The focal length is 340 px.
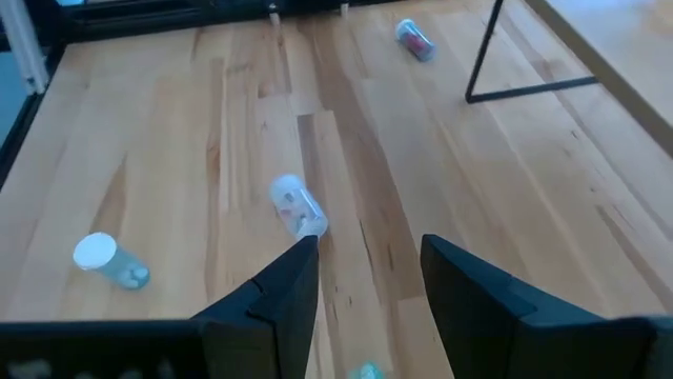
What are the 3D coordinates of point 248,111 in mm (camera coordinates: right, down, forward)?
(-113, -95, 407)

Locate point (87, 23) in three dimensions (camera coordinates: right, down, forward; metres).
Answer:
(-0.372, -0.242, 0.490)

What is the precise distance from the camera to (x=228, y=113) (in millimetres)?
406

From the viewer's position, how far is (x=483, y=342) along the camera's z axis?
69mm

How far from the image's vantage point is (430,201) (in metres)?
0.330

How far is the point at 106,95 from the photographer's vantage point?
43.0 cm

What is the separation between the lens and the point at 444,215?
321 mm

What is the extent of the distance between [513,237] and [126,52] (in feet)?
1.804

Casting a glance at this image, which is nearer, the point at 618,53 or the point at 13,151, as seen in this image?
the point at 618,53

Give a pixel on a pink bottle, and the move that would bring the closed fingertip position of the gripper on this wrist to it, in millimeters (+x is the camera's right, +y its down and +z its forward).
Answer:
(300,208), offset (-50, -1, 203)

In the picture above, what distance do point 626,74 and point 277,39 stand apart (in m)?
0.414

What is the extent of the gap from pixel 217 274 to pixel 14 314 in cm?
16.6

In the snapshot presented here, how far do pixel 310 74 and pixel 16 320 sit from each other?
37.9 centimetres

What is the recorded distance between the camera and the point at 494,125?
0.383 meters

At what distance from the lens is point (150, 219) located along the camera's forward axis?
32.7cm

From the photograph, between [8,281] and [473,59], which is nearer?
[8,281]

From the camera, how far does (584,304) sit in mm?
272

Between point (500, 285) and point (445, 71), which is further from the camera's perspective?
point (445, 71)
